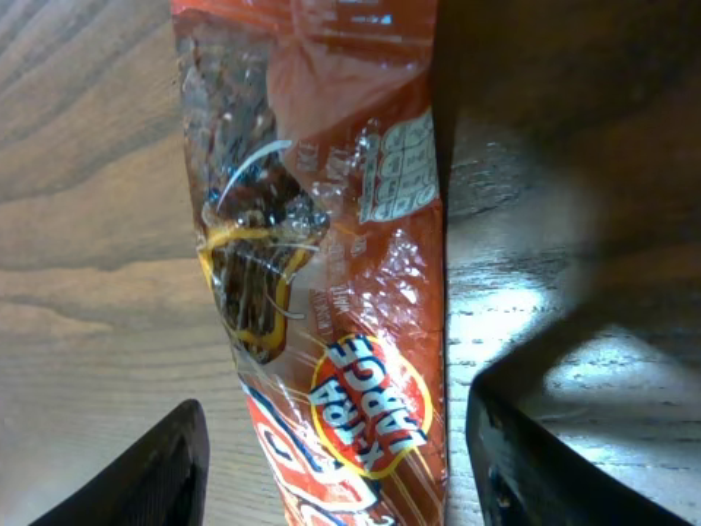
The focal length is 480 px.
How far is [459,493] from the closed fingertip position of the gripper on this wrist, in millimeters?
41

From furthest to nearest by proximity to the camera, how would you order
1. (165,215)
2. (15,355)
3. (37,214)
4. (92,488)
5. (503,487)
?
(15,355)
(37,214)
(165,215)
(503,487)
(92,488)

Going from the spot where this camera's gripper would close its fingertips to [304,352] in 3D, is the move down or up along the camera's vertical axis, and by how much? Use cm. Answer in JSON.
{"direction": "up", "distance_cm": 1.9}

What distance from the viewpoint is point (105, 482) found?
0.06 m

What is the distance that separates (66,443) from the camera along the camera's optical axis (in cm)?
23.1

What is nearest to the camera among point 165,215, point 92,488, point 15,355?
point 92,488

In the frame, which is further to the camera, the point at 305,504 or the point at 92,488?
the point at 305,504

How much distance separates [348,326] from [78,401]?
0.17 m

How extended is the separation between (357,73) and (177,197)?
6.3cm

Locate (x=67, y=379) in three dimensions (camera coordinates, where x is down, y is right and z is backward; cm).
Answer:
(4.9, -11.9, -19.2)

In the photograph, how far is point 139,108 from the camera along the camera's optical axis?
10.3cm

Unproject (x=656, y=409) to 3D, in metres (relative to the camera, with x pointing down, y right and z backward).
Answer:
(0.025, 0.051, -0.082)

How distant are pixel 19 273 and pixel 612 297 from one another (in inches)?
7.37

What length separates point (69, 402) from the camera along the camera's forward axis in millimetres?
204

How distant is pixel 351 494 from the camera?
0.09m

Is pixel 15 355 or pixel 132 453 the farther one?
pixel 15 355

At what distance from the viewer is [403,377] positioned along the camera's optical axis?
82 millimetres

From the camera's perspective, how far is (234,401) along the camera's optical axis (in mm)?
140

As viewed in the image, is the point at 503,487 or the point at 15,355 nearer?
the point at 503,487

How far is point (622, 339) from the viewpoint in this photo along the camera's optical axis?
7.9 centimetres

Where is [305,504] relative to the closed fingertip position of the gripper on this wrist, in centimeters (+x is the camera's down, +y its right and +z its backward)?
(1.5, -0.4, -0.1)

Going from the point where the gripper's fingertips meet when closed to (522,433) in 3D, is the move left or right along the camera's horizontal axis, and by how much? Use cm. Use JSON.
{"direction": "right", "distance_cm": 3.1}

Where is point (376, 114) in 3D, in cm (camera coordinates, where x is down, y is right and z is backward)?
(-2.1, 0.4, -6.8)

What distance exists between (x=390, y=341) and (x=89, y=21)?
0.09 m

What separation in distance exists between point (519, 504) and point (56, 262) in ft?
0.49

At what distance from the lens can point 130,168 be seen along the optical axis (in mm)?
114
